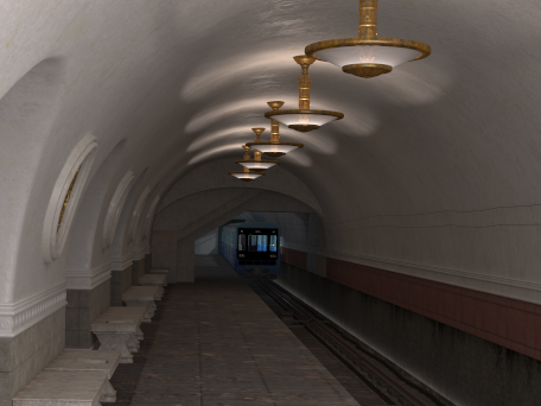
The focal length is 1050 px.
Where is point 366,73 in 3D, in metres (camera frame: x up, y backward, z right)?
(1.03, -8.41, 0.75)

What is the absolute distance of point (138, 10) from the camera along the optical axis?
7198 mm

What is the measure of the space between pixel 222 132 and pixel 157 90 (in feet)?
37.0

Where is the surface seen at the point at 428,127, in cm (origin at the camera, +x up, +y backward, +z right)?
(106, -1503, 223)

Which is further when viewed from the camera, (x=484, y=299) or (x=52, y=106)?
(x=484, y=299)

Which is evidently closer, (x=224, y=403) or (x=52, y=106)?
(x=52, y=106)

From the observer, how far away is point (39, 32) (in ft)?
18.1

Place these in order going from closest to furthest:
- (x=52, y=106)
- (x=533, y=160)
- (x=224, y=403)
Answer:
(x=52, y=106)
(x=224, y=403)
(x=533, y=160)

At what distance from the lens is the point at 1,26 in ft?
15.8

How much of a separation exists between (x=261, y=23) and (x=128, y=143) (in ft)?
10.0

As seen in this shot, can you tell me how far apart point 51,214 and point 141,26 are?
6.57 ft

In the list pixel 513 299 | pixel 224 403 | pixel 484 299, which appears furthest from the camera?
pixel 484 299

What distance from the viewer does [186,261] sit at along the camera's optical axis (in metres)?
34.8

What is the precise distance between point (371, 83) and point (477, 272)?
339cm

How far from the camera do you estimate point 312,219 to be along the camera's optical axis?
37.7 meters

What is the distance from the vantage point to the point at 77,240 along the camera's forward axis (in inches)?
542

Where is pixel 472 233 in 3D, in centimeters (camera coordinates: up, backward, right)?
(-45, -1584, 300)

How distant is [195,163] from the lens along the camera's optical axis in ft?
96.5

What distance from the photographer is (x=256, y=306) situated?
2446 cm

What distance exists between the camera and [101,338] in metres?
13.9

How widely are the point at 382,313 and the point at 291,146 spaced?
292 inches

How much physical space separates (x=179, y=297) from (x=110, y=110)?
696 inches

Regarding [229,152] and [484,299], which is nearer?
[484,299]
